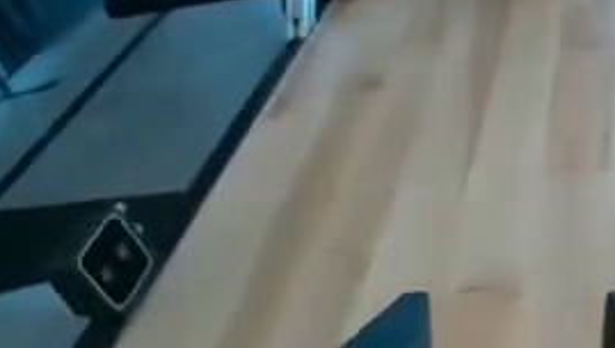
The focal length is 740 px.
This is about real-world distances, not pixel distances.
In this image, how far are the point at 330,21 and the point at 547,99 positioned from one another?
27.1cm

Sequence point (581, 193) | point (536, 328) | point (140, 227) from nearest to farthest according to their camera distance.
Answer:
point (536, 328) < point (581, 193) < point (140, 227)

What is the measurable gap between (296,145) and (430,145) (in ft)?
0.343

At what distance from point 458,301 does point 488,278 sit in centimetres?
2.0

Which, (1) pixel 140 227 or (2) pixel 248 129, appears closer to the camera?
(1) pixel 140 227

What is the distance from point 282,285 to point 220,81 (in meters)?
0.310

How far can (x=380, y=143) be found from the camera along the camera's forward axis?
505 millimetres

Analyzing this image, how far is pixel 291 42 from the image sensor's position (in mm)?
707

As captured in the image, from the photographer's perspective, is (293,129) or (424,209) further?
(293,129)

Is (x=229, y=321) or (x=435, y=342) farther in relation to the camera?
(x=229, y=321)

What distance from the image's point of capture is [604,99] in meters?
0.450

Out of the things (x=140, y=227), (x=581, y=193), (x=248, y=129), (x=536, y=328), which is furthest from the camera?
(x=248, y=129)

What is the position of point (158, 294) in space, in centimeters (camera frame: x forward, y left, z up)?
(46.3, 8.4, -7.1)

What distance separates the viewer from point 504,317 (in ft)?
1.142

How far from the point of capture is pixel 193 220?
51.1cm

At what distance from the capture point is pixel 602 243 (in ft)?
1.179

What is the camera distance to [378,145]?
1.652ft

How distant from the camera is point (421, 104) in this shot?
20.57 inches

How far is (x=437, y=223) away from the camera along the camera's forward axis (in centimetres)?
42.0

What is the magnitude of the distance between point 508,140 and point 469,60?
0.111 m

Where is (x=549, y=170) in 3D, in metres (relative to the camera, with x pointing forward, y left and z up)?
(0.418, -0.140, 0.002)

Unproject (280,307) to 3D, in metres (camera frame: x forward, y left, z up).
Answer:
(0.416, 0.014, -0.073)

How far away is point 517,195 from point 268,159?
19.3 centimetres
